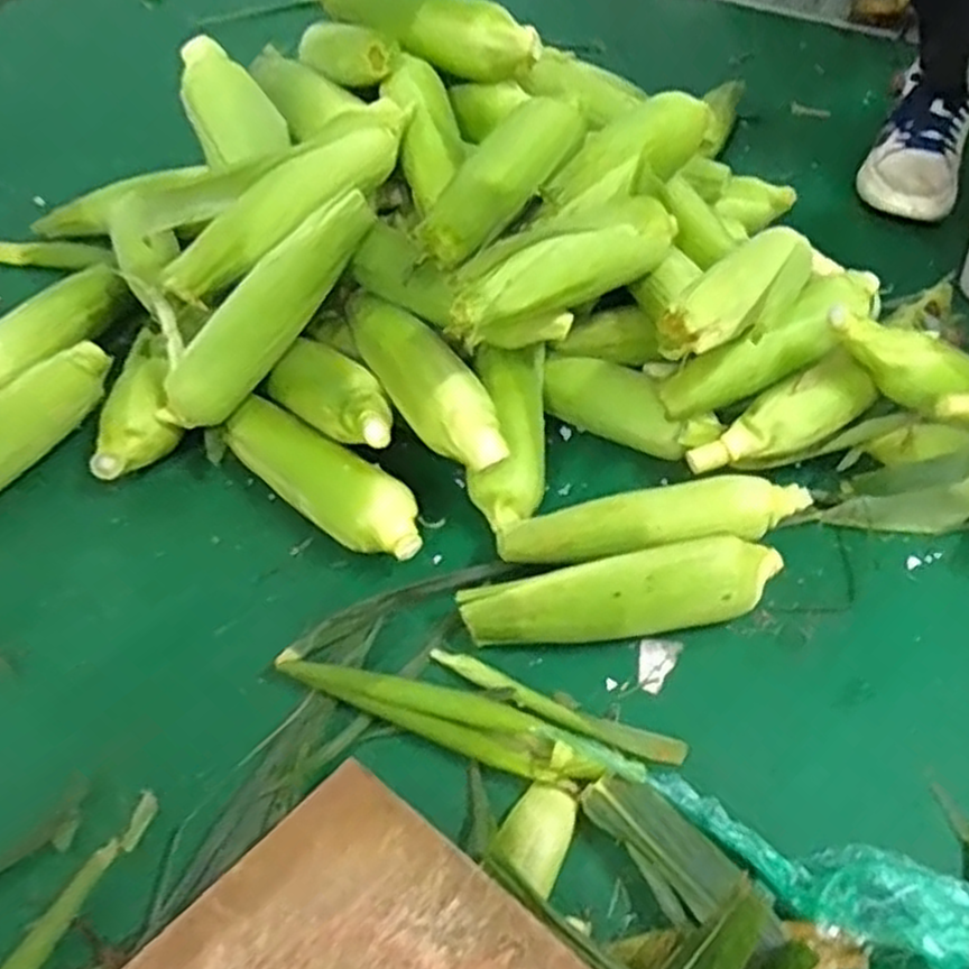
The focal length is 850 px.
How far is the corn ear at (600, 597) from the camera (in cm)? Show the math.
Endpoints: (465, 627), (783, 564)
Actual span ~ 23.1 cm
Apparent span = sqrt((783 - 465)**2 + (627 - 564)**2) = 324 px
Distance = focal length * actual span / apparent span = 850 * 23.1 / 324 = 60.6 cm
